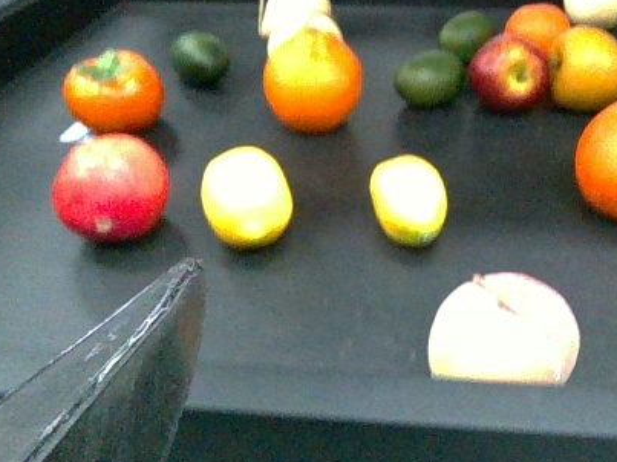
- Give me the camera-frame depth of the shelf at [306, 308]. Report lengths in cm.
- 41.4 cm from the camera.
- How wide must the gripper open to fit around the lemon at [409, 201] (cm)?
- Approximately 5.9 cm.
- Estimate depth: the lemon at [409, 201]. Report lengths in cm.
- It's roughly 45.6 cm from the lens.
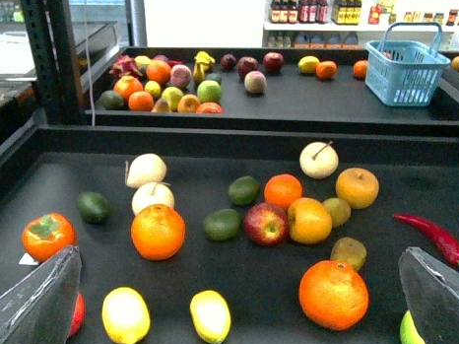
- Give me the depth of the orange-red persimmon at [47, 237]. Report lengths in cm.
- 67.7 cm from the camera.
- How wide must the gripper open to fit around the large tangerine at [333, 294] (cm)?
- Approximately 9.8 cm.
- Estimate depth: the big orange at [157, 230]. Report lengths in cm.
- It's roughly 67.1 cm from the lens.
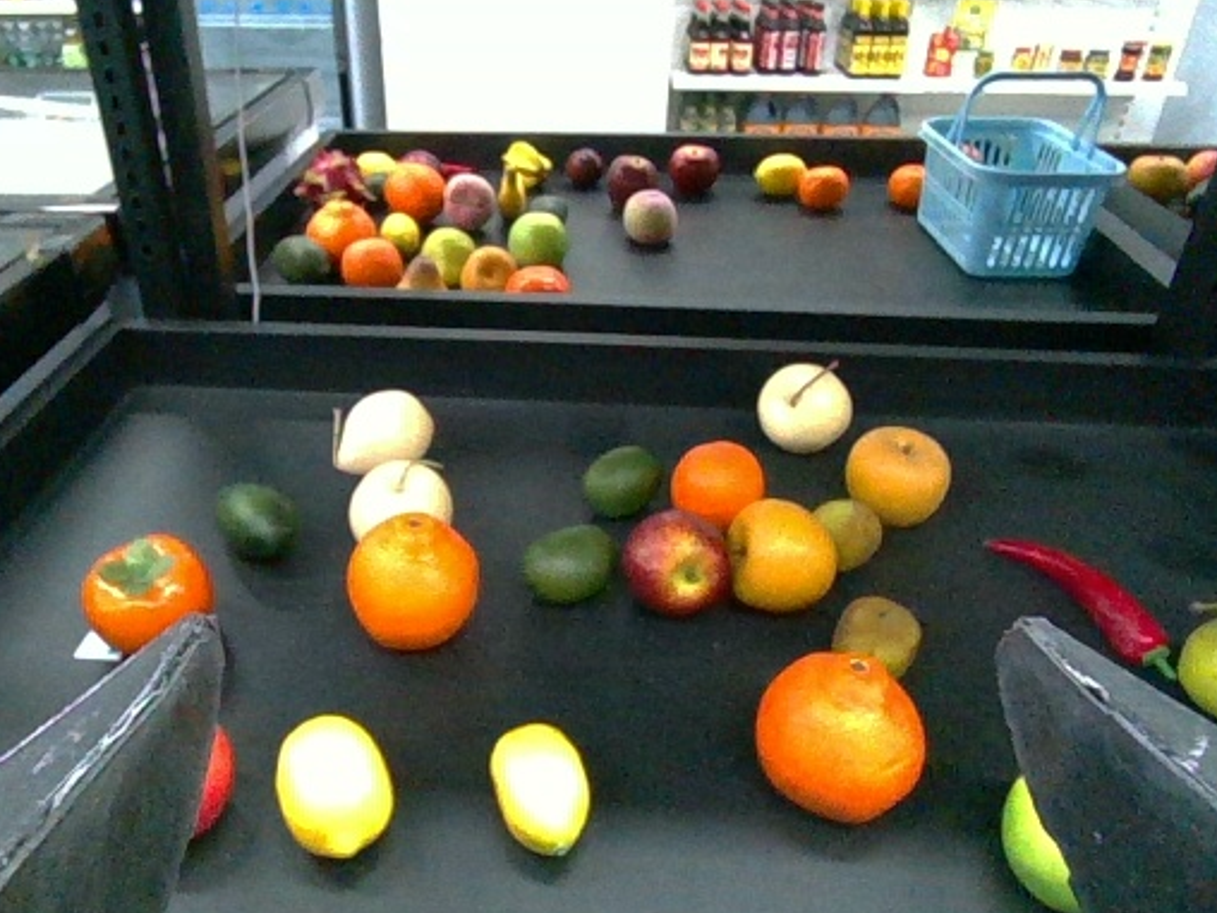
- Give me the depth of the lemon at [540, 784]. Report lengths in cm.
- 56.2 cm from the camera.
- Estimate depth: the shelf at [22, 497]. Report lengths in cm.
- It's roughly 86.0 cm from the lens.
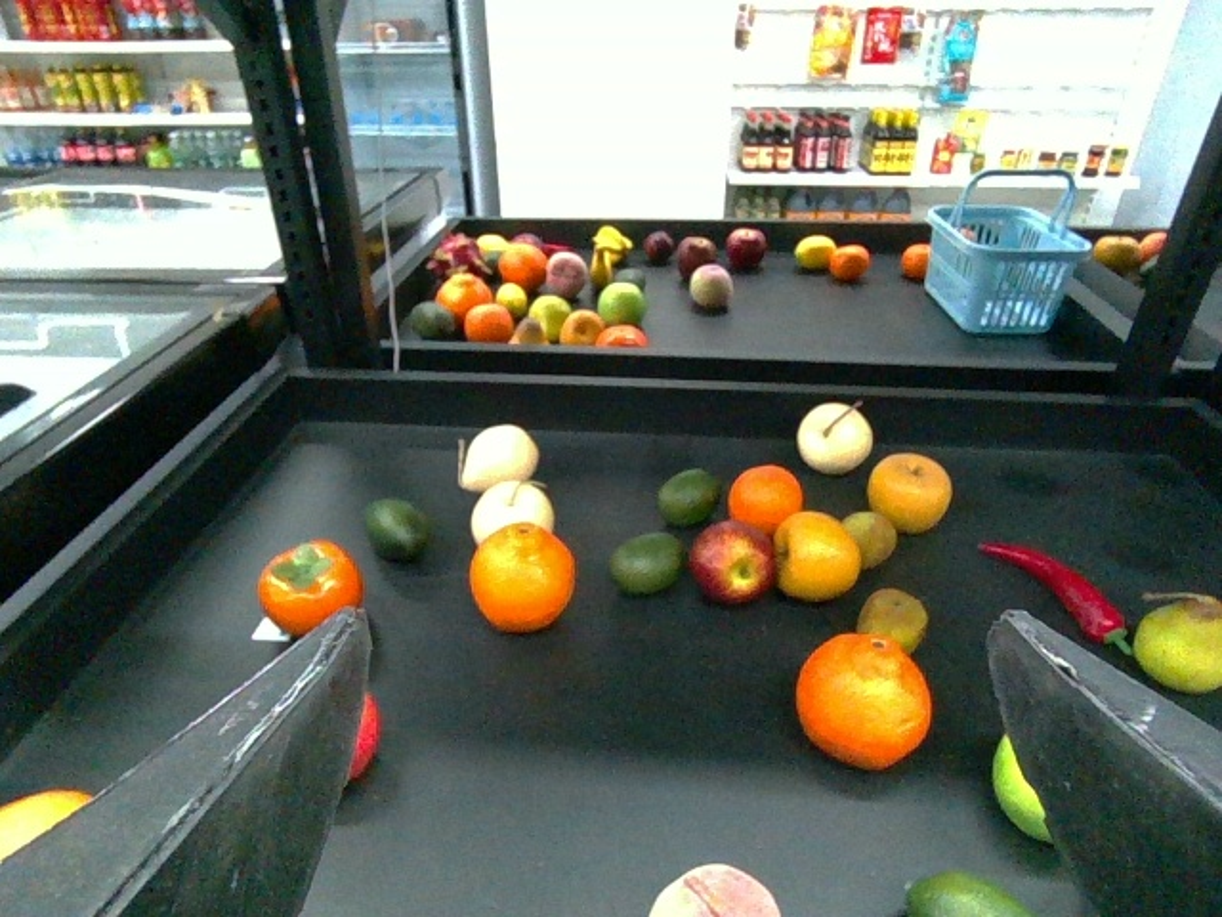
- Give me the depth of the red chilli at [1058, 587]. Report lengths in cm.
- 73.3 cm from the camera.
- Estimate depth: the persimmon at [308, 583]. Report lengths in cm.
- It's roughly 67.8 cm from the lens.
